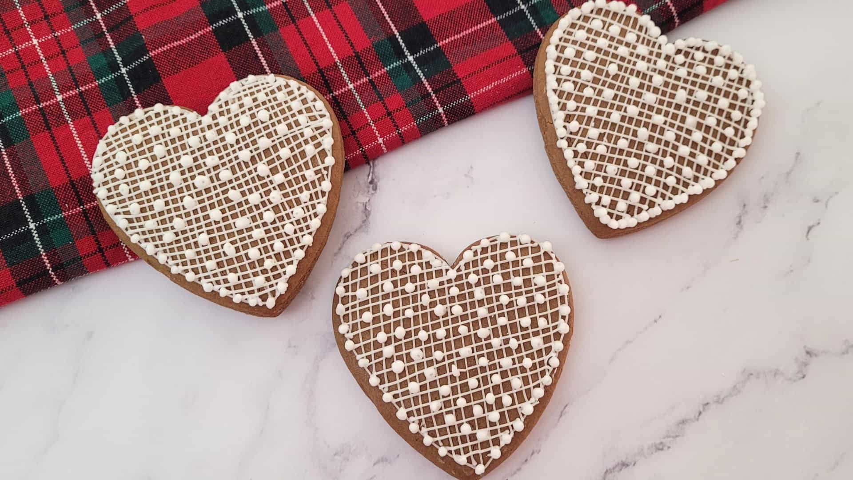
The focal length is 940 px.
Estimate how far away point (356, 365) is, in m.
0.317
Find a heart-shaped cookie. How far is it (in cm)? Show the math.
Location: (227, 190)
Endpoints: (99, 200), (340, 179)
Size in the image = sqrt((340 - 99)^2 + (200 - 179)^2) = 242 px
True size: about 8.3 cm
Depth = focal length * true size / size in the image = 940 * 8.3 / 242 = 32.2 cm
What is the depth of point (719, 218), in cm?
33.1
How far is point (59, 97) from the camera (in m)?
0.343
